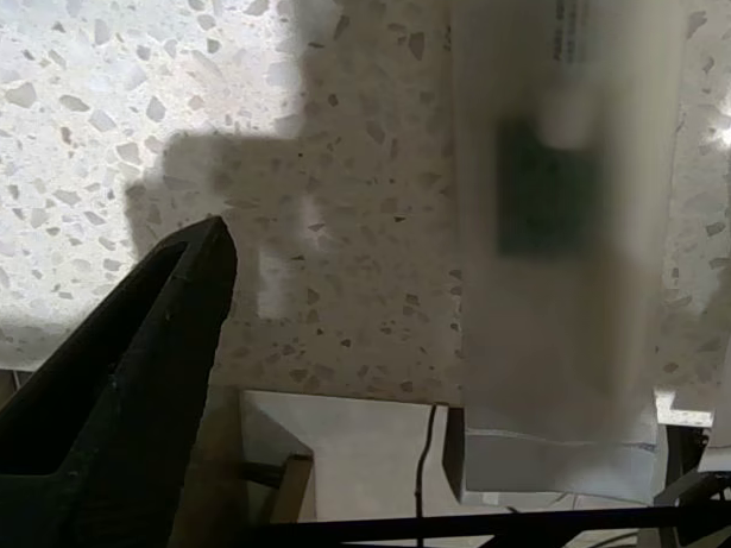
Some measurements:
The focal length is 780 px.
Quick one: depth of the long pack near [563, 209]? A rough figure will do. approx. 0.14 m
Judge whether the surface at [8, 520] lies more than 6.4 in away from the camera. no
